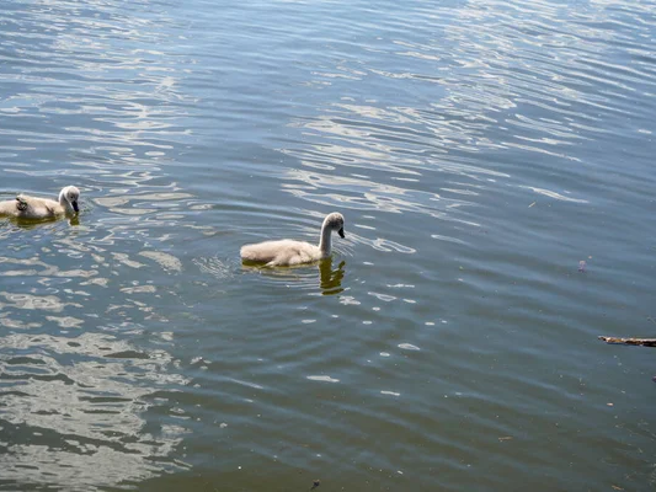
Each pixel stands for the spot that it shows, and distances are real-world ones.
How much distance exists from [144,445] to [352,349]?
2322 mm

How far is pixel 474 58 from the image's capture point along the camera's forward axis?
20.3 meters

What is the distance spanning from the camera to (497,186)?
1314 cm

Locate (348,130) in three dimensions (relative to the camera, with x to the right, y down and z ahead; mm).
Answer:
(339, -1866, 15102)

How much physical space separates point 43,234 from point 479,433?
5.70 metres

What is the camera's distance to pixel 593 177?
13844mm

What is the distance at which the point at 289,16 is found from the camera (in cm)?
2369

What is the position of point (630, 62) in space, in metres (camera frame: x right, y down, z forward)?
(6.88, -4.18, 21.19)

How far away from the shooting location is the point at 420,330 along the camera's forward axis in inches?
361

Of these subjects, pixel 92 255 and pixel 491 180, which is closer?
pixel 92 255

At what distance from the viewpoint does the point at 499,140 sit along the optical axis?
49.5 feet

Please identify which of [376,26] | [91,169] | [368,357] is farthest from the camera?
[376,26]

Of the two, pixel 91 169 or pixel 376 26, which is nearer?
pixel 91 169

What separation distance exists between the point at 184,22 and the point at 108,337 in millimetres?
14633

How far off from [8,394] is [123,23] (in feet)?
49.3

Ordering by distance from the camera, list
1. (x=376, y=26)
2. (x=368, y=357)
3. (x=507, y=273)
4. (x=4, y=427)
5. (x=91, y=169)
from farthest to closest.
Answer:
(x=376, y=26) → (x=91, y=169) → (x=507, y=273) → (x=368, y=357) → (x=4, y=427)

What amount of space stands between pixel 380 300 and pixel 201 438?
2.98 m

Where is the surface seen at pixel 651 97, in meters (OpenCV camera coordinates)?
(6.40, -2.93, 18.43)

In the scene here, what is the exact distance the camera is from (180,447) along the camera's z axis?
282 inches

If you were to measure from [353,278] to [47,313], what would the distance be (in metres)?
3.25

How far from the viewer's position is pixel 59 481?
261 inches

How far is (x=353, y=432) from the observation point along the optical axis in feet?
24.7

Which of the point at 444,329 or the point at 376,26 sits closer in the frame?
the point at 444,329
